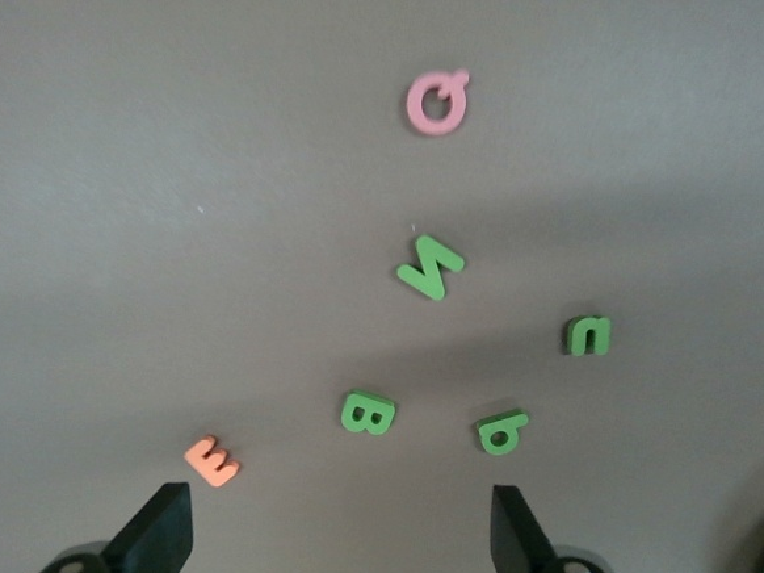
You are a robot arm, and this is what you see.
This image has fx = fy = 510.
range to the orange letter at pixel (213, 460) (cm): 33
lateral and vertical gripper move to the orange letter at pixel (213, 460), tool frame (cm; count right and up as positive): [-9, -4]
